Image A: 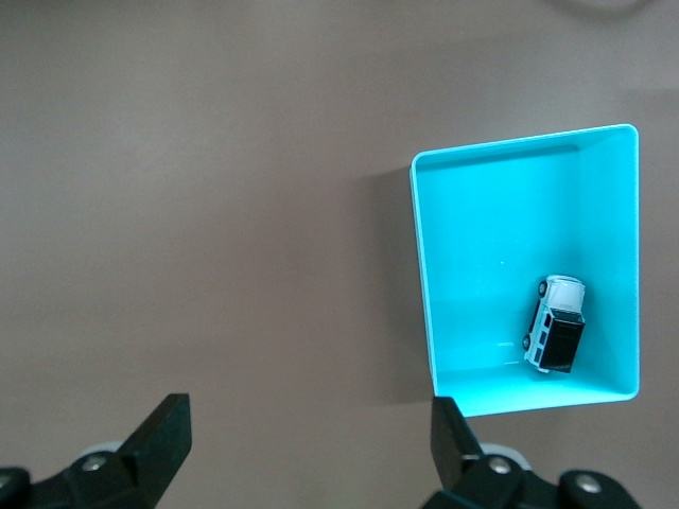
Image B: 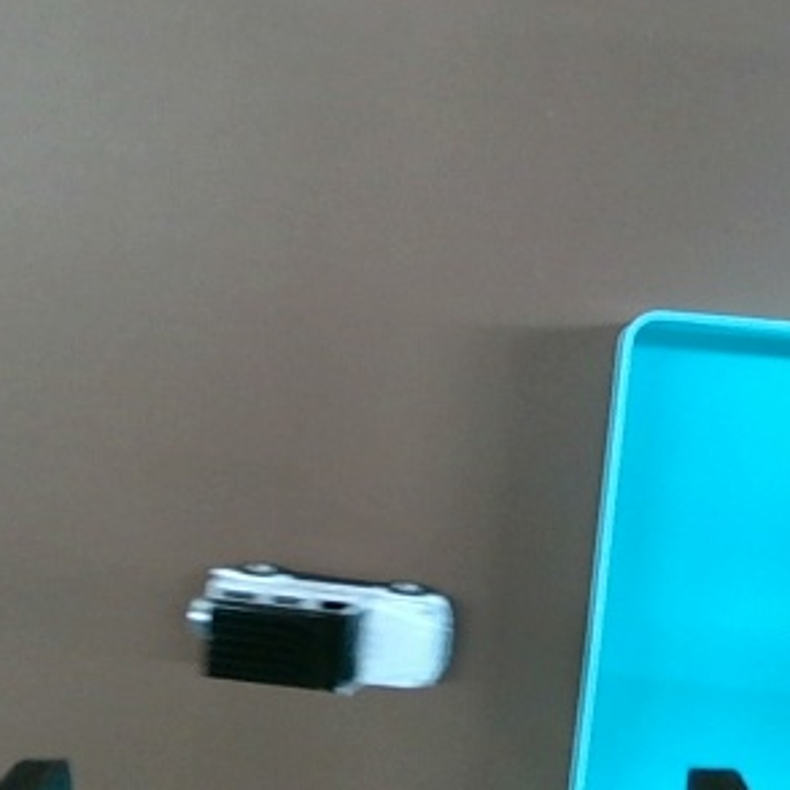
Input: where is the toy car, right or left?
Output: left
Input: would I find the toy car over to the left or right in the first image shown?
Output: right
